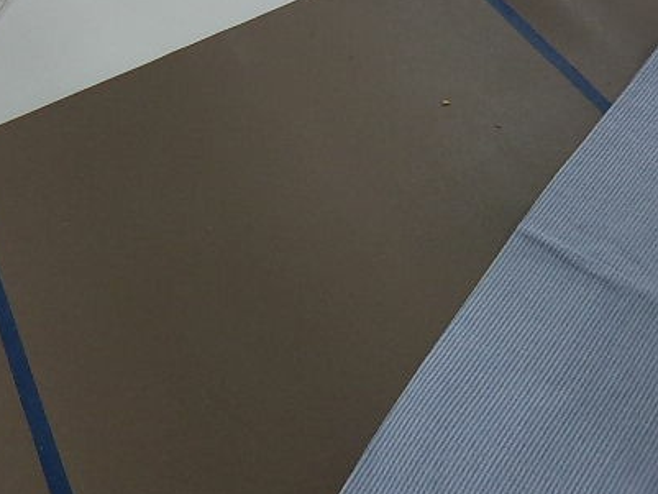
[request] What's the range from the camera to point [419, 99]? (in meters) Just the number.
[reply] 0.520
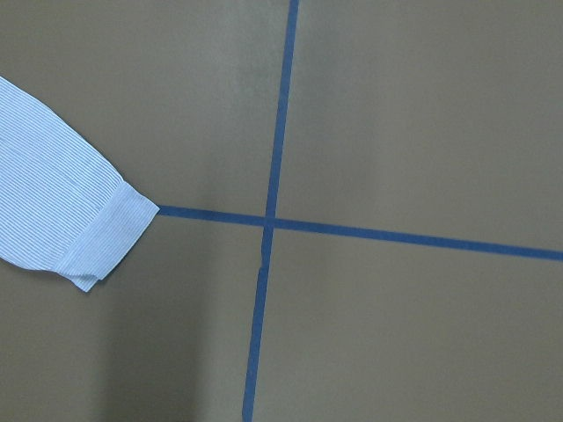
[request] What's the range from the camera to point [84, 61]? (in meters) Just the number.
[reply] 0.414
